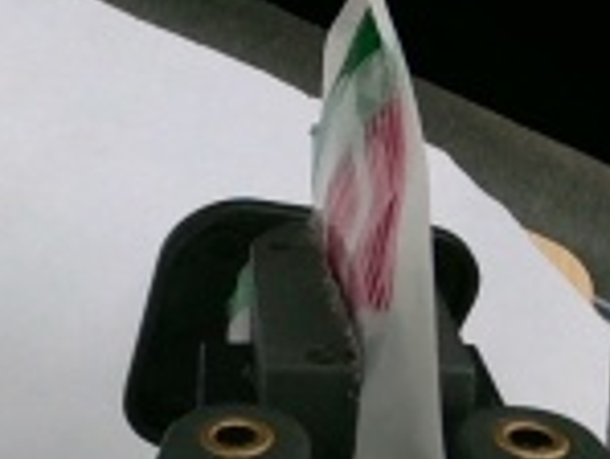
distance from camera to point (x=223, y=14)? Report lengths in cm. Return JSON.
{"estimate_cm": 156}
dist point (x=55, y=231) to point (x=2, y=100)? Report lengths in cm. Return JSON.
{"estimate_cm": 8}
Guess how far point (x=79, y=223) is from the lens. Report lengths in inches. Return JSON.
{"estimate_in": 15}
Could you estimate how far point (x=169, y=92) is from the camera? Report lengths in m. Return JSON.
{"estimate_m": 0.45}
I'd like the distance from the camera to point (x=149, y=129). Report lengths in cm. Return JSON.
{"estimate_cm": 43}
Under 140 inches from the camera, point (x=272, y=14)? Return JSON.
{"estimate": true}
